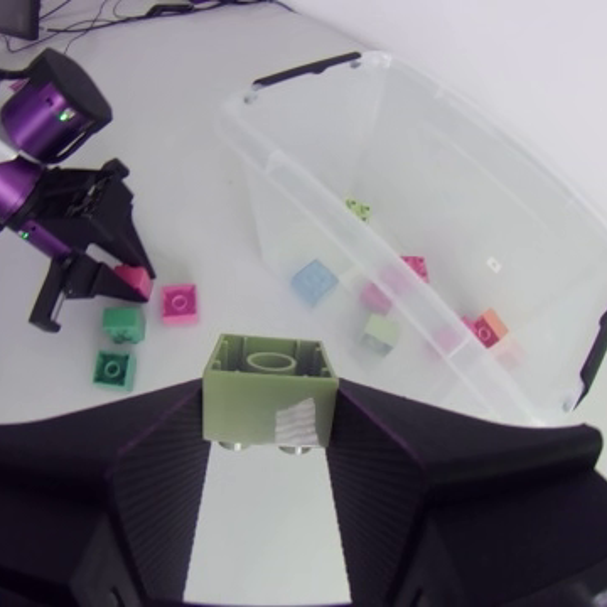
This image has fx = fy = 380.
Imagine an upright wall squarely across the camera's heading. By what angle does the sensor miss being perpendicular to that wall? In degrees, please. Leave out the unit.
27
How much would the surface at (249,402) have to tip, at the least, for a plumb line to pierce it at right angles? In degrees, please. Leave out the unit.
35
